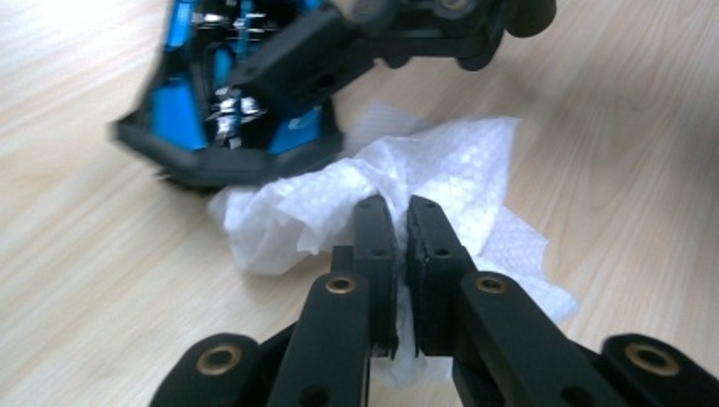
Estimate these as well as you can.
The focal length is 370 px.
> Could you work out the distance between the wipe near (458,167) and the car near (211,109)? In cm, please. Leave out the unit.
8.3
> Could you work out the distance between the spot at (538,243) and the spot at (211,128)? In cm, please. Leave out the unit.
13.1
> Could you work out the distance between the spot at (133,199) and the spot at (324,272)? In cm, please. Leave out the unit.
7.4
